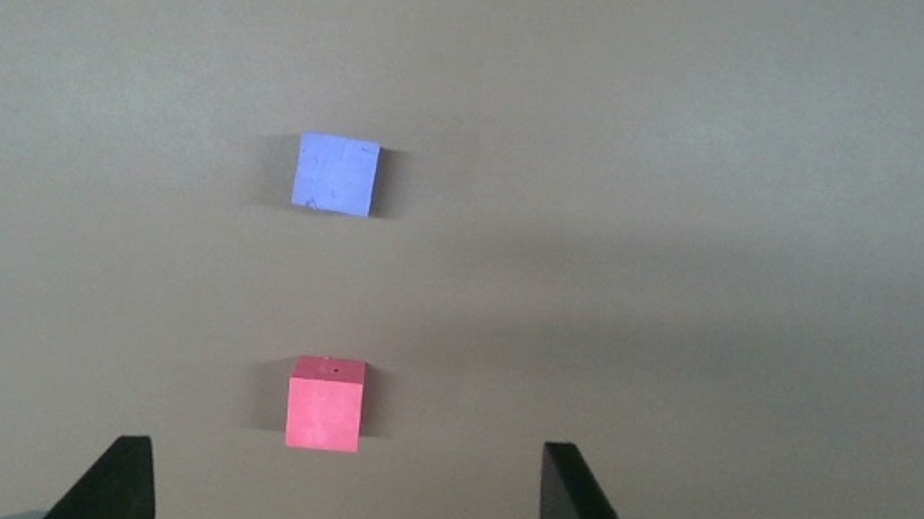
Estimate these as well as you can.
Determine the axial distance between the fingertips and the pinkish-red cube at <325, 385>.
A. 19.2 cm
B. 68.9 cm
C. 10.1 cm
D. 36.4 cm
D.
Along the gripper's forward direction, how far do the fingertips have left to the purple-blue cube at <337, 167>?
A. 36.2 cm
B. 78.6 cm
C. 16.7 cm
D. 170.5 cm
A.
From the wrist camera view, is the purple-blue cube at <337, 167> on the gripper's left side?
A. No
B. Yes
B.
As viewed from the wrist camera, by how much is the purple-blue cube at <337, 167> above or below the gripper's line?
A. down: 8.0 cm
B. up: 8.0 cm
B.
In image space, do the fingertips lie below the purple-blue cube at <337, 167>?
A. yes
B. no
A.
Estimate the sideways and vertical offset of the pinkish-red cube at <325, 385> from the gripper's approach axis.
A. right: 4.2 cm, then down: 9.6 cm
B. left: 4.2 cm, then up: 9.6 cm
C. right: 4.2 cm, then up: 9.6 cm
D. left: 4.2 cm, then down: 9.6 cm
D.
